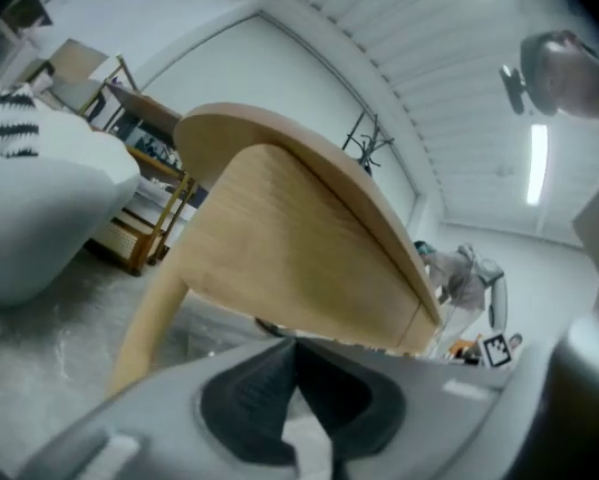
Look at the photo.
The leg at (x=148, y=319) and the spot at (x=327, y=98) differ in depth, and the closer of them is the leg at (x=148, y=319).
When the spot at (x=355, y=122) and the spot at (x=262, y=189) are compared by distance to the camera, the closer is the spot at (x=262, y=189).
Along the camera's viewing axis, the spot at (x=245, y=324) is 726 mm out.
